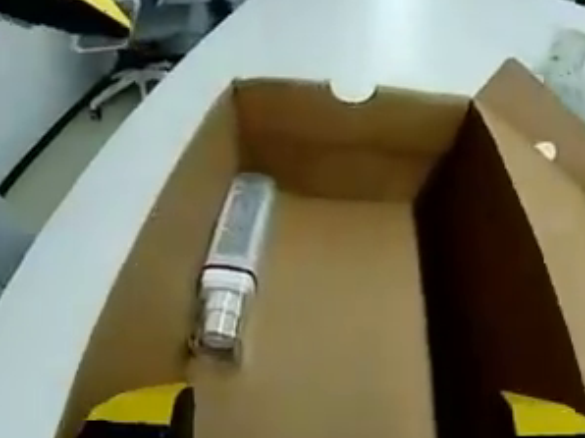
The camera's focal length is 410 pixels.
**What is the distance between the camera and pixel (216, 42)?**
54.3 centimetres.

**What is the depth value of pixel (169, 250)?**
Close to 17.5 centimetres.

**Please report how much more distance separates the camera from pixel (246, 14) than from pixel (332, 232).**
38.4 centimetres more distance.

**Pixel (242, 403) — depth?**
I'd estimate 18.4 centimetres.

**Is pixel (87, 69) more than 300 centimetres from where the picture was taken?**
nope

**what depth is pixel (554, 183) at**
Roughly 21.1 centimetres.

